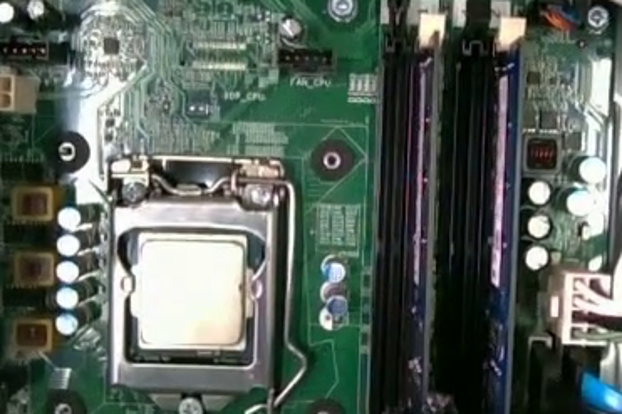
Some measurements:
What would you say the width of the processor socket at (198, 289) is?

approx. 1.2 inches

How far off is the processor socket at (198, 289) from the green board at (208, 69)?

approx. 2.4 inches

What's the range from the camera to the green board at (208, 69)?

approx. 7.4 inches

distance from camera to the processor socket at (198, 289)?

approx. 7.3 inches

